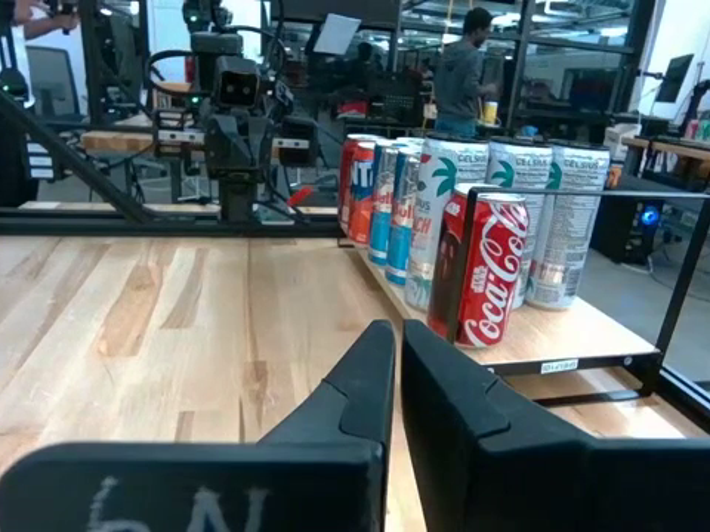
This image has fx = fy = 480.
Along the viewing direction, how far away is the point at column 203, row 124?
53.3cm.
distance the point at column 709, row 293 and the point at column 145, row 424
339.5cm.
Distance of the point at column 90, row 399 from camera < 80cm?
Yes.
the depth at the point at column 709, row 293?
285.5cm.
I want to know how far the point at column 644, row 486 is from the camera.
3.6cm.
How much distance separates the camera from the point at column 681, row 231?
344.7cm.
